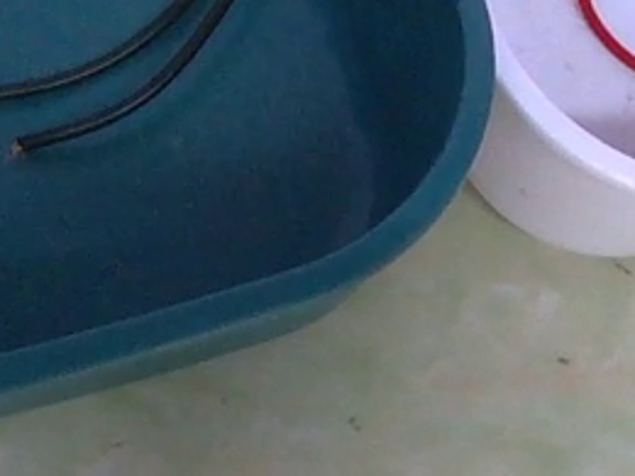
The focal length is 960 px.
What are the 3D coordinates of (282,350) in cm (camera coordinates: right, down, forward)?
(-0.7, 2.6, 22.1)

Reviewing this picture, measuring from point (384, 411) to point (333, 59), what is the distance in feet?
0.284

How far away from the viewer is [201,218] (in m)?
0.225

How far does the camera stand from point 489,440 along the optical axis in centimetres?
21.7

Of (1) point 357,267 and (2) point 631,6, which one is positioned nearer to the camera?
(1) point 357,267

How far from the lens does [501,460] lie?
0.706ft

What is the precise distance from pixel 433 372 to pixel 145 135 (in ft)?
0.281

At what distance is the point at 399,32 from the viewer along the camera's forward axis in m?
0.205

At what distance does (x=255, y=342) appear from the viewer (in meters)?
0.209

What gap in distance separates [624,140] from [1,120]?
0.492ft

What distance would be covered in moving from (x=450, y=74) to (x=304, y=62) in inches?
2.74

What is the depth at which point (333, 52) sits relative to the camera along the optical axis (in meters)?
0.240

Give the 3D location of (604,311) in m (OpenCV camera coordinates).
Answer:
(0.071, 0.018, 0.230)

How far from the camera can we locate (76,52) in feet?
0.781

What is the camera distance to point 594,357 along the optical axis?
226 millimetres

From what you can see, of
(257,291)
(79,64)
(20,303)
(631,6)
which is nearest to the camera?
(257,291)

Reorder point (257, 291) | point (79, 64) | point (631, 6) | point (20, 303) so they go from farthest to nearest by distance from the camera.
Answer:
point (631, 6)
point (79, 64)
point (20, 303)
point (257, 291)

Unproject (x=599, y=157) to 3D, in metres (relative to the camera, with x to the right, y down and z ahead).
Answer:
(0.051, -0.015, 0.171)

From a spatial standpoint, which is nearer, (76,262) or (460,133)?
(460,133)

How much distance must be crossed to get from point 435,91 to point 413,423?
0.251 feet

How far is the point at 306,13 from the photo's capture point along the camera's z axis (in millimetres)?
246

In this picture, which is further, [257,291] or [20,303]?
[20,303]

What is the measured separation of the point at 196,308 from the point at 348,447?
76mm
